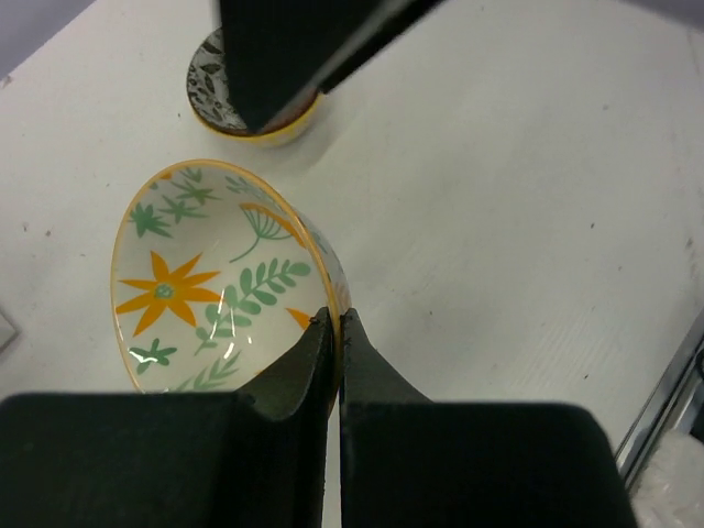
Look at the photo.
Could you estimate how far the flower bowl at (209, 286) is from the camera?
A. 94 millimetres
B. 196 millimetres
C. 45 millimetres
B.
Can you tell how much farther the camera is from the point at (39, 178) than from the point at (470, 253)?
A. 73 millimetres
B. 36 millimetres
A.
Next, the distance between the flower bowl at (209, 286) and the point at (575, 265).
A. 277 millimetres
B. 415 millimetres
A.
Quick one: depth of the point at (518, 97)?
A. 189 millimetres
B. 272 millimetres
C. 391 millimetres
D. 563 millimetres
C.
From the camera, how far is the point at (575, 265)?
A. 668 millimetres
B. 169 millimetres
C. 336 millimetres
C.
